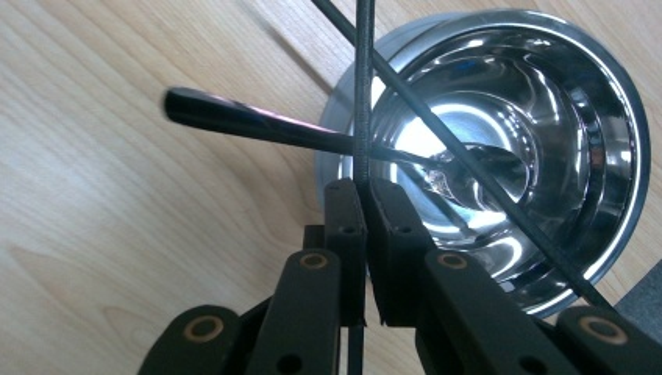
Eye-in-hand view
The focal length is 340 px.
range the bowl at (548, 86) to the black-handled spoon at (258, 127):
137 mm
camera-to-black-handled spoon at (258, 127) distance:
104 mm
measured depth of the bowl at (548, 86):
156 mm
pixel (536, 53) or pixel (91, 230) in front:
pixel (536, 53)
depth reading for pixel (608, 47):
189 mm
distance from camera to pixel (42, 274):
183 mm
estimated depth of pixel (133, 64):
170 mm
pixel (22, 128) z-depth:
171 mm
